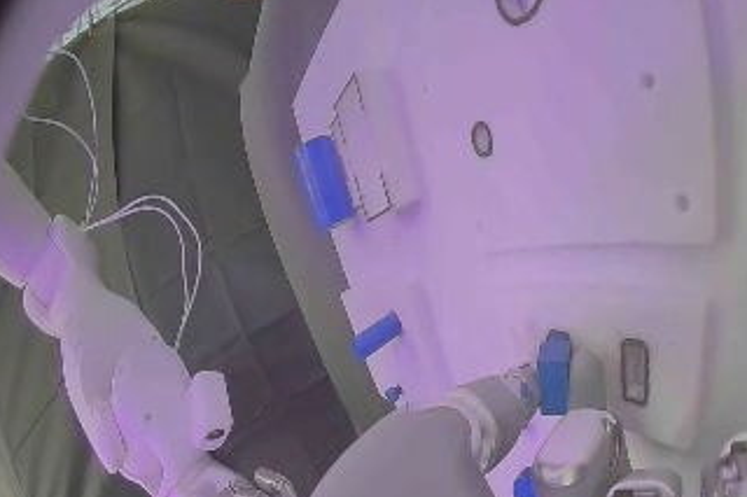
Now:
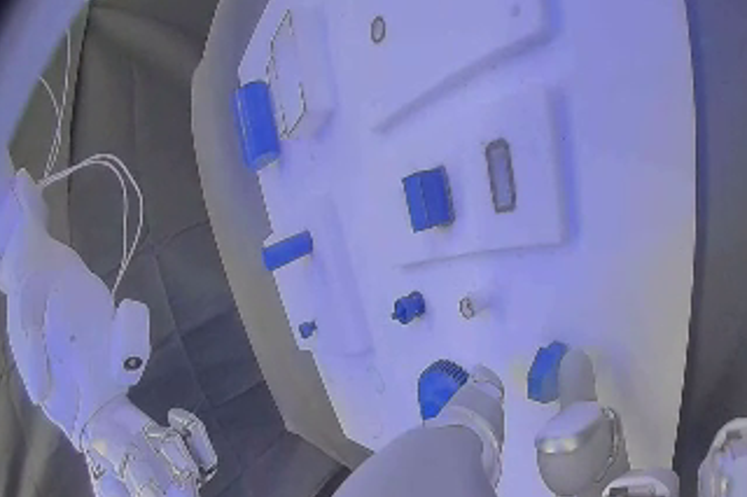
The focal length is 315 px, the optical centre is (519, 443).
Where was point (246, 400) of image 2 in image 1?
[312, 393]
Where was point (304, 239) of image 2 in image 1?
[392, 321]
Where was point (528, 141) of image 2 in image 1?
[672, 358]
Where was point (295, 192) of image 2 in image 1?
[376, 261]
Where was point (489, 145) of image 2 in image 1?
[626, 342]
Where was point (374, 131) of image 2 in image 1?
[479, 254]
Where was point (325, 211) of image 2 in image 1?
[416, 302]
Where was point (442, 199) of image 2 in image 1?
[567, 373]
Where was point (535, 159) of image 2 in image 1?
[677, 378]
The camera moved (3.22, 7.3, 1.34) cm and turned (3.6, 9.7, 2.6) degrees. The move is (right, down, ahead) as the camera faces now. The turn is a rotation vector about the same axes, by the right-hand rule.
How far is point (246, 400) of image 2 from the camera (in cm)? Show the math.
In image 1: (312, 393)
Lens distortion: too large to triangulate
Depth by eye ~ 85.2 cm
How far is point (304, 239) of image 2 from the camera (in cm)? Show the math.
In image 1: (392, 321)
Lens distortion: too large to triangulate
Depth by eye ~ 18.9 cm
